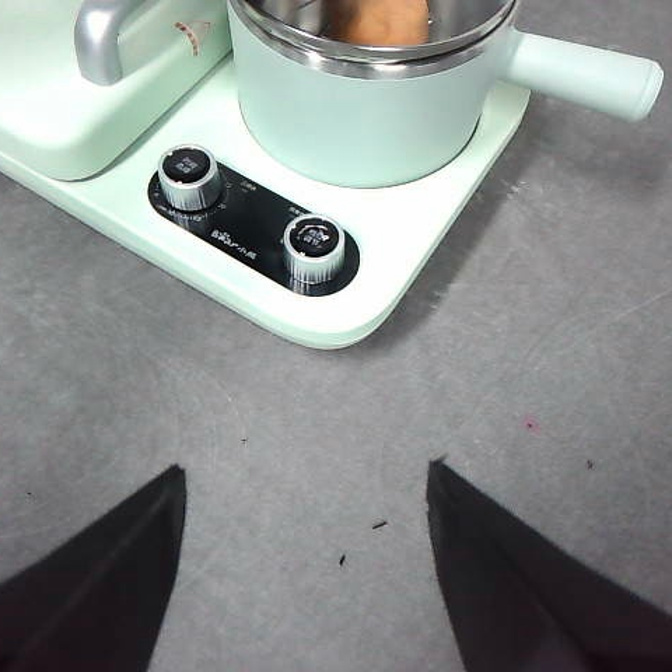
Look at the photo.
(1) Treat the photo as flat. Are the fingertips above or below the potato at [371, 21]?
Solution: below
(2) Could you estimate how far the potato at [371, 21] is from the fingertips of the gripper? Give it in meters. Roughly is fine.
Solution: 0.28 m
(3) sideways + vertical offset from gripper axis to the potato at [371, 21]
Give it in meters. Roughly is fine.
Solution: 0.03 m to the right; 0.10 m up
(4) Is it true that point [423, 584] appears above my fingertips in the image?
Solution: no
